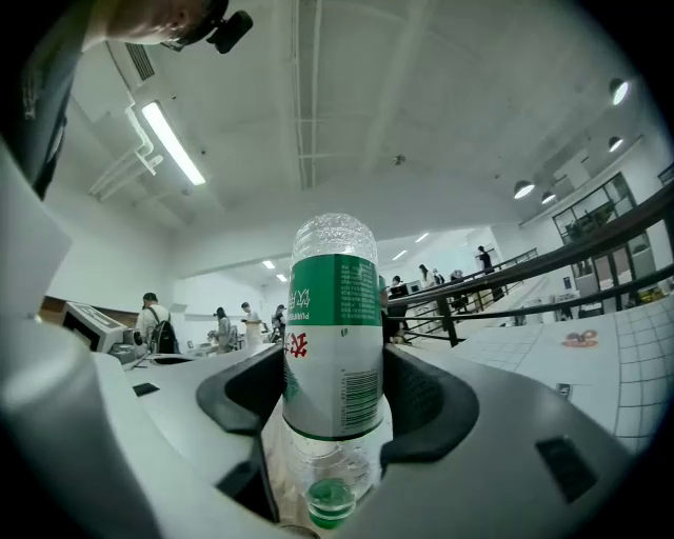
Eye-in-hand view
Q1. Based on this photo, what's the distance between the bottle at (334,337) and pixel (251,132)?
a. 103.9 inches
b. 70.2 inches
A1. a. 103.9 inches

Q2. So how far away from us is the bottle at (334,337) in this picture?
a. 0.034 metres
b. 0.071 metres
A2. b. 0.071 metres

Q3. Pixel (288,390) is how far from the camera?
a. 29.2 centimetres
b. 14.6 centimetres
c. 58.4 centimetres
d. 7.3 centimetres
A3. d. 7.3 centimetres

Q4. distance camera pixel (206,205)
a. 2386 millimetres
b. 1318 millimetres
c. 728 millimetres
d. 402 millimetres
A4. a. 2386 millimetres

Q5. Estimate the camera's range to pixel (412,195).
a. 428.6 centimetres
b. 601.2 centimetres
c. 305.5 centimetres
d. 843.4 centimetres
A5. c. 305.5 centimetres

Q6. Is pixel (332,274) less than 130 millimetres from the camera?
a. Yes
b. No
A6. a. Yes

